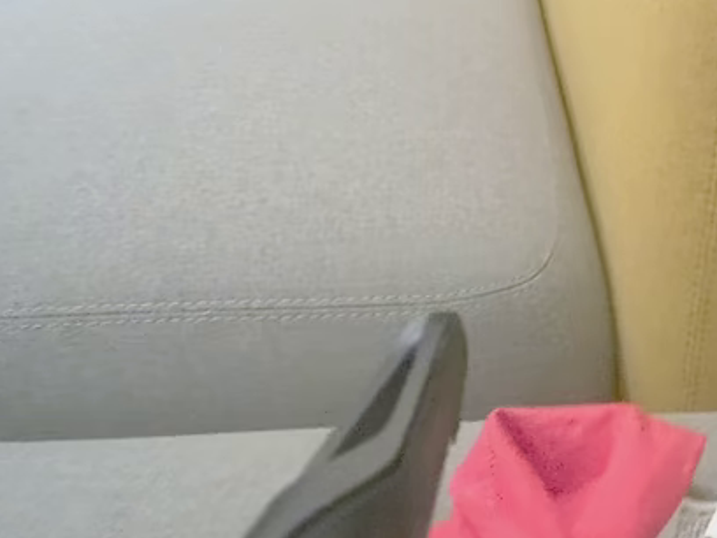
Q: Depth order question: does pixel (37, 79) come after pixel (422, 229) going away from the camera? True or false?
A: true
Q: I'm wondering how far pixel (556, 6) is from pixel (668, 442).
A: 65.4cm
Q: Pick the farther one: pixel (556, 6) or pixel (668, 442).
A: pixel (556, 6)
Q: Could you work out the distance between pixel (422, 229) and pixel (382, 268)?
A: 3.5cm
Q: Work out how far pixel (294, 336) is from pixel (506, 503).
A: 24.1cm
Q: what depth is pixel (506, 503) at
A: 25.2cm
